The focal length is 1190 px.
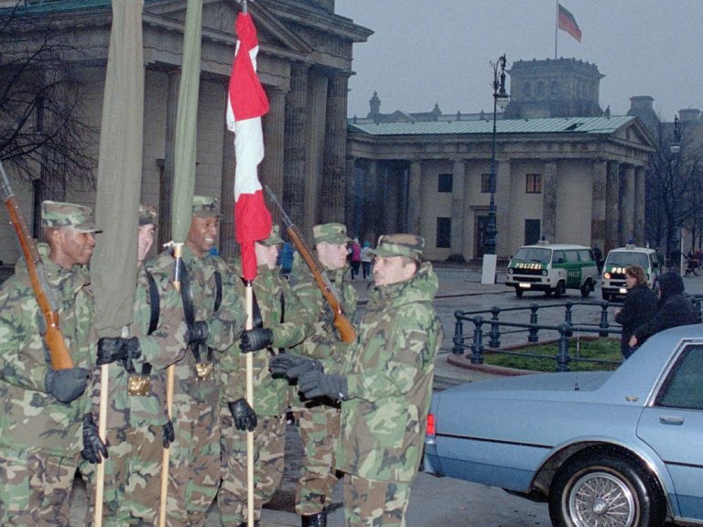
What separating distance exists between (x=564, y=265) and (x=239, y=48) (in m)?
36.2

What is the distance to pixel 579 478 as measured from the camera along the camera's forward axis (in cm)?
744

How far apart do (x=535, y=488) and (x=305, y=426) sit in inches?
61.9

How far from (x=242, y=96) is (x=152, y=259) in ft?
3.95

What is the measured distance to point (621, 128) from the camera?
69.9 meters

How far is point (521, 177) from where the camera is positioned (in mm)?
70796

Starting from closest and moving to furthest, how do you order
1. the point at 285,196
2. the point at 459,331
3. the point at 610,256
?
the point at 459,331
the point at 610,256
the point at 285,196

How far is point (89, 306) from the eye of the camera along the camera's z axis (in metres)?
5.63

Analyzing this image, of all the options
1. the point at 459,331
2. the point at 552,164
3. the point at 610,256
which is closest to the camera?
the point at 459,331

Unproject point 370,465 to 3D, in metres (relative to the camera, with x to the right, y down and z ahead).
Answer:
(0.08, 0.92, 5.45)

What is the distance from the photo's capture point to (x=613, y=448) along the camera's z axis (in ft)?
24.2

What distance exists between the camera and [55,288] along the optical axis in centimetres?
545

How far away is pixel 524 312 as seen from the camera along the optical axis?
31681 millimetres

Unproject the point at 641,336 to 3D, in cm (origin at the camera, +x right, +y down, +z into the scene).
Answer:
(282, 70, 1178)

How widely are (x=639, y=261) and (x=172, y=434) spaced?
3609cm

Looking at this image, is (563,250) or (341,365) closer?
(341,365)

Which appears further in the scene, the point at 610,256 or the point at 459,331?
the point at 610,256

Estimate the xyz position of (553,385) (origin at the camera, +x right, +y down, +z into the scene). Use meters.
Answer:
(1.33, 0.81, 7.99)

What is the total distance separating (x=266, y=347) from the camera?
21.5 feet

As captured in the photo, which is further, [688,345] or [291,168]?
[291,168]

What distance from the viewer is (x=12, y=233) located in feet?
125

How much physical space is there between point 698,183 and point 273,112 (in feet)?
96.5

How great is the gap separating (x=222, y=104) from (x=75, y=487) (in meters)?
34.7
